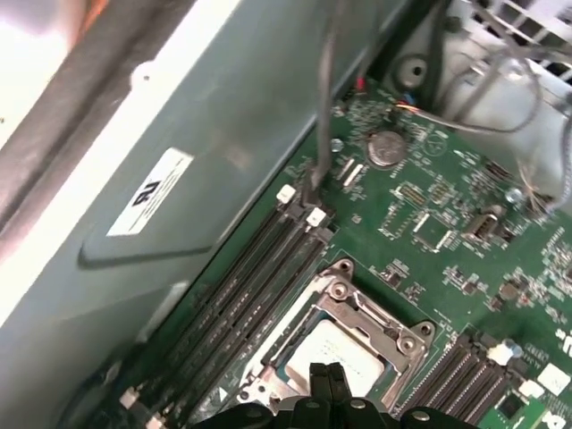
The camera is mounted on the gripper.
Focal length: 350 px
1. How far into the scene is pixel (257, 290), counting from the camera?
8.0 in
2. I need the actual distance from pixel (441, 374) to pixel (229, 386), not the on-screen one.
4.7 in
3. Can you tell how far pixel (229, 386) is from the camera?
8.1 in
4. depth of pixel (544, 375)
7.3 in
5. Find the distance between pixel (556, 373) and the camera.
7.3 in
